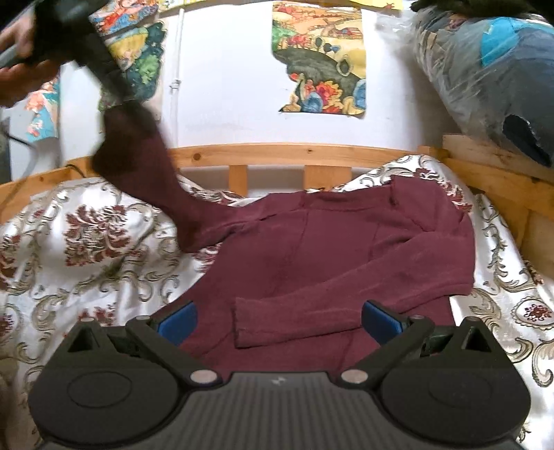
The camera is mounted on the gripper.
Estimate how far from the lens point (405, 64) is. Roughly is fine. Tell me briefly.
The depth is 21 inches.
Can you tell how far point (420, 313) is from the camera? Roughly is fine. Tell me briefly.
Close to 10 inches.
Which is farther away in this picture, point (358, 330) or point (191, 77)? Tell me briefly.
The farther one is point (191, 77).
